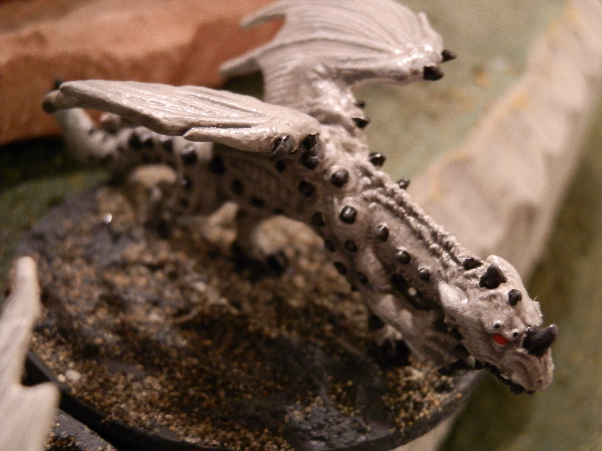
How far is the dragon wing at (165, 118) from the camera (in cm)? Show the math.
Opposite edges: (60, 85), (319, 132)
Real size: about 3.3 cm
Apparent size = sqrt((319 - 60)^2 + (132 - 85)^2) = 263 px
Focal length: about 1060 px
Depth = focal length * real size / apparent size = 1060 * 3.3 / 263 = 13.3 cm
